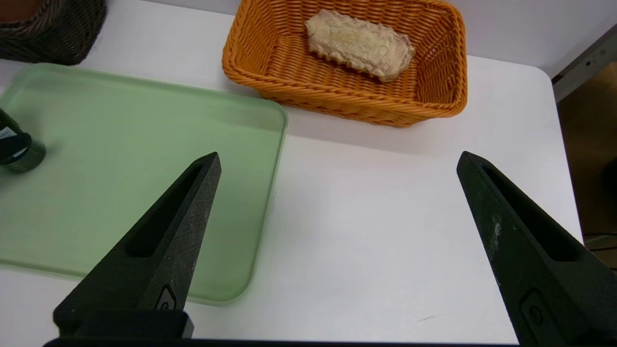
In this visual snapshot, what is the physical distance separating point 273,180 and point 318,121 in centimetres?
11.0

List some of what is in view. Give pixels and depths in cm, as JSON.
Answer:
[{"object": "white table", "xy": [386, 241], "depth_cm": 37.9}]

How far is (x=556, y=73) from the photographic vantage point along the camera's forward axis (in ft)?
1.738

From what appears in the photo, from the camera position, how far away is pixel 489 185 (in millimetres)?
97

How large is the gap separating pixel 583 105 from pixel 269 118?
1725mm

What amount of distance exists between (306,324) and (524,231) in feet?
0.987

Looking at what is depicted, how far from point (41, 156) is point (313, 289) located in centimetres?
37.3

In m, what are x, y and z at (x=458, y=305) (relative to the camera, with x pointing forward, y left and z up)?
(0.354, -0.168, -0.148)

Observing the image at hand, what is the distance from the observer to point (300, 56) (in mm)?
475

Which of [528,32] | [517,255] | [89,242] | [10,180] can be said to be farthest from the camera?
[528,32]

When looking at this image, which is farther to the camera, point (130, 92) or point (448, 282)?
point (130, 92)

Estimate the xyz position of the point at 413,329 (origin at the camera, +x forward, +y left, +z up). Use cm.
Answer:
(34.1, -11.2, -16.9)

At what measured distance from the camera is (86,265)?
34.5cm

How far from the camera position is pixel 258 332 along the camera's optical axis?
330 mm

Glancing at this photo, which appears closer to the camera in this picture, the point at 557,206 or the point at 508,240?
the point at 508,240

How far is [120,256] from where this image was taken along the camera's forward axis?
7.2 centimetres

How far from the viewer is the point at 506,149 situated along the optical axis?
445mm

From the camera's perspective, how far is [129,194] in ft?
1.249
